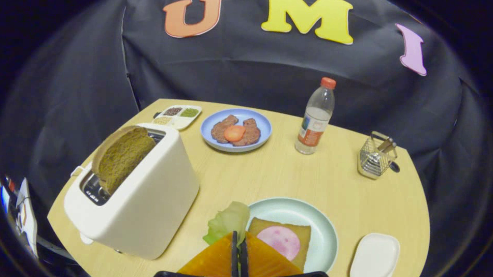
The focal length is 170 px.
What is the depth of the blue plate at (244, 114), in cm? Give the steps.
True size ≈ 20.5 cm
Edge pixels: (200, 130), (271, 130)
Size in pixels = 271 - 200 = 71 px
Distance = focal length * true size / size in pixels = 170 * 20.5 / 71 = 49.1 cm
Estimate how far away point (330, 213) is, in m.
0.303
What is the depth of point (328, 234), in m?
0.249
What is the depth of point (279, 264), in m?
0.083
